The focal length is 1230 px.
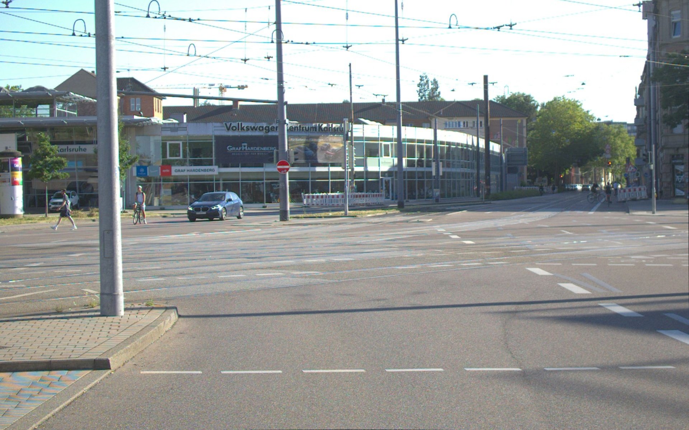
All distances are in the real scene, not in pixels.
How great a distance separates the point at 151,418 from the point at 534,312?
27.4ft

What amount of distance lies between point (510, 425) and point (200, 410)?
2.18 metres

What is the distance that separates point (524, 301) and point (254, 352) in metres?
6.26

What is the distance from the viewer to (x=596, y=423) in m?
8.32

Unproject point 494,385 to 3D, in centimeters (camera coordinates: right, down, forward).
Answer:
(122, 139, 984)

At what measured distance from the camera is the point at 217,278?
20.9 meters

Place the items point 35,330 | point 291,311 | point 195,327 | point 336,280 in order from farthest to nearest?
point 336,280
point 291,311
point 195,327
point 35,330

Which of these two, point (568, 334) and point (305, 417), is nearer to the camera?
point (305, 417)

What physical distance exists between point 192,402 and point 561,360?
158 inches

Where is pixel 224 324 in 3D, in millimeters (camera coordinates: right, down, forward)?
(-1360, 1309, 14186)

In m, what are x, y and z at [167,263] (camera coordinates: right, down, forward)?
(-3.59, 1.08, 25.31)

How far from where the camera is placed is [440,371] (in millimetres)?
10657

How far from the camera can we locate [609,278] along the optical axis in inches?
807

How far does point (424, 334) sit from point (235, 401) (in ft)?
15.1

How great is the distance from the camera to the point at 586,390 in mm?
9808

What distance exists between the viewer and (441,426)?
8105mm

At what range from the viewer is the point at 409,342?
41.6 feet

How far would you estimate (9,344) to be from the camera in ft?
37.2

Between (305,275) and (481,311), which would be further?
(305,275)

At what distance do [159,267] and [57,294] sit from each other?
5.97 m

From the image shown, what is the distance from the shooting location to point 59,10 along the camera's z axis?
84.3 feet

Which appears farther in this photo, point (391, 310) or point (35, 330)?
point (391, 310)

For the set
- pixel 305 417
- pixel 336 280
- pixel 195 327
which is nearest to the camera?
pixel 305 417
